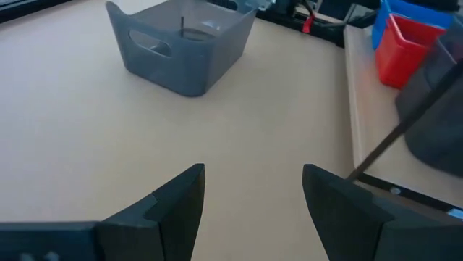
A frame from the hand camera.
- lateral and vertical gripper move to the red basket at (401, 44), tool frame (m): 0.21 to the right, 0.06 up
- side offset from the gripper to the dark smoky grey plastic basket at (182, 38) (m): 0.06 to the left
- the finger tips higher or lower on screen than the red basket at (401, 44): lower
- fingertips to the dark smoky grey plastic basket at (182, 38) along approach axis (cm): 16
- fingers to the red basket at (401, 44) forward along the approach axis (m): 0.23
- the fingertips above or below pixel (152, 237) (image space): above
